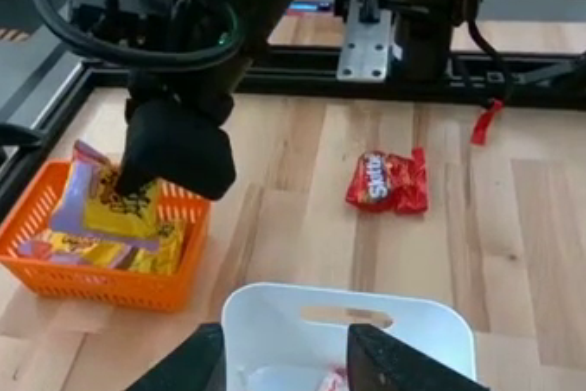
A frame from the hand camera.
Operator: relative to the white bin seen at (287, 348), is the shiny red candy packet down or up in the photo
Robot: up
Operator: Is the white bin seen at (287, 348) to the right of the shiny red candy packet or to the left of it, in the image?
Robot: left
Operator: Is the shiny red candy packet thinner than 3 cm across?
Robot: no
